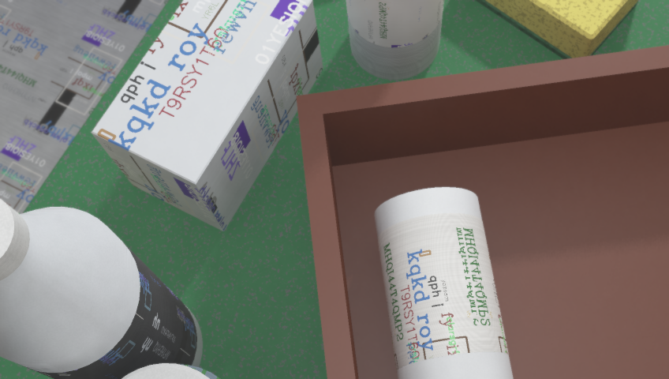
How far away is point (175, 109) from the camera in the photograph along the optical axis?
0.448 m

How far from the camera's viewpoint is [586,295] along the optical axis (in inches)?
18.51

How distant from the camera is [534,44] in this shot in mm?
538

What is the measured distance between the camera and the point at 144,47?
0.558 m

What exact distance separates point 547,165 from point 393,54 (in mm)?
118

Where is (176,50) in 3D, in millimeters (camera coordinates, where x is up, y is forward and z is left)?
(79, 462, 90)

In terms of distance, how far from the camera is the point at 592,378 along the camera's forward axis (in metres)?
0.453

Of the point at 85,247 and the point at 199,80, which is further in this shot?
the point at 199,80

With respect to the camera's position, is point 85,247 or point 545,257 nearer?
point 85,247

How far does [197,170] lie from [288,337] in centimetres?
11.5

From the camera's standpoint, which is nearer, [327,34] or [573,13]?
[573,13]

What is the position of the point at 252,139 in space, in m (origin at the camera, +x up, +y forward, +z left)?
(0.029, 0.478, 0.048)

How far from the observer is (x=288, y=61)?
0.477m

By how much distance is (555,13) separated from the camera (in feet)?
1.648

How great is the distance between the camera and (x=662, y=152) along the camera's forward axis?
50.0 cm

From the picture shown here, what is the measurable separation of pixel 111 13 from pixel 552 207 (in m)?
1.114

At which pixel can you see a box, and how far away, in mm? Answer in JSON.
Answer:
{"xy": [212, 102], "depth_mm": 448}

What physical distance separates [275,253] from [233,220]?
35mm
